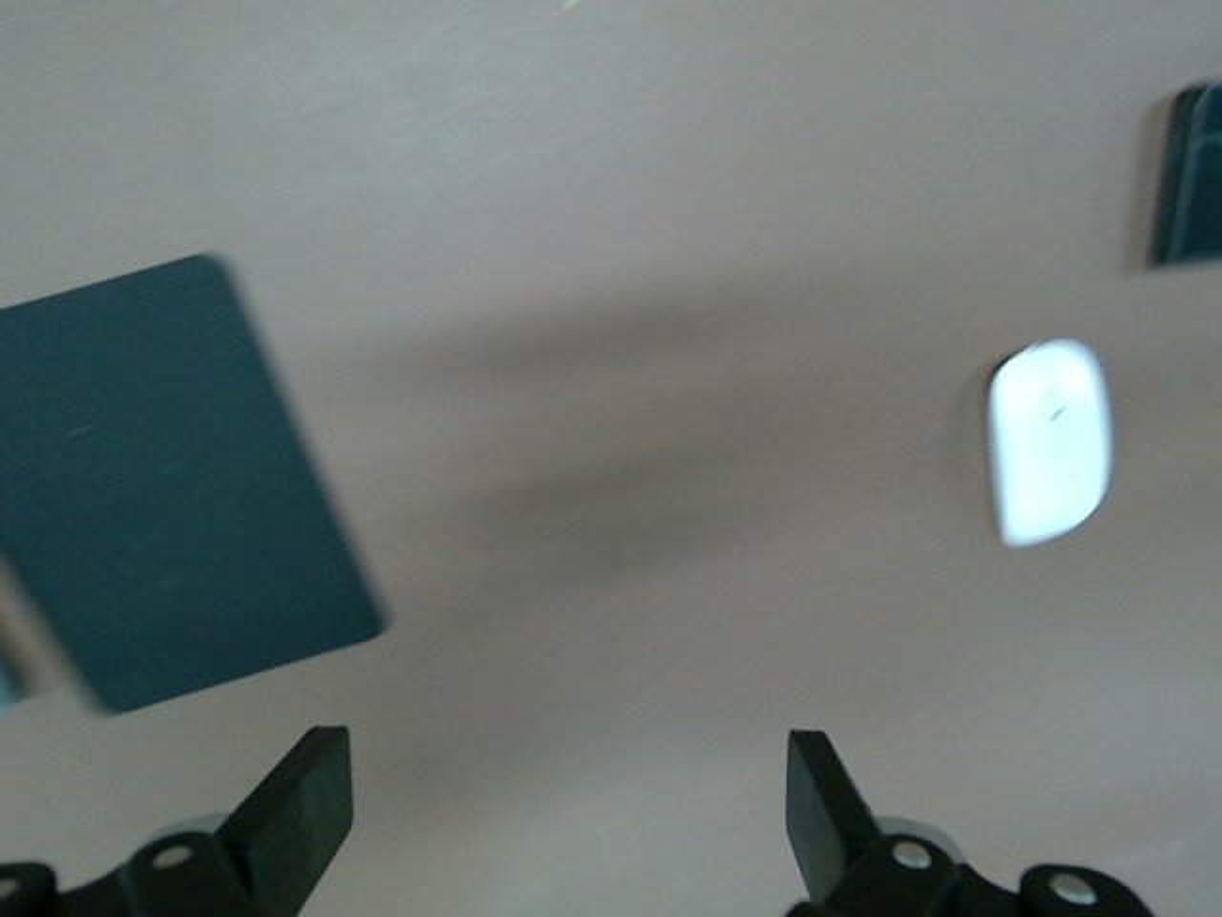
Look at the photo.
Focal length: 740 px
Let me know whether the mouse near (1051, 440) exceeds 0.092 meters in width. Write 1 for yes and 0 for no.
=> 0
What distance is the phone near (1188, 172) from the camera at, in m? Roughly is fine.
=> 0.36
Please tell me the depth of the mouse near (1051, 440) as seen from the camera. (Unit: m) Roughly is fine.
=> 0.40
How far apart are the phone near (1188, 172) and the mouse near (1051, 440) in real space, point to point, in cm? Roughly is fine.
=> 14
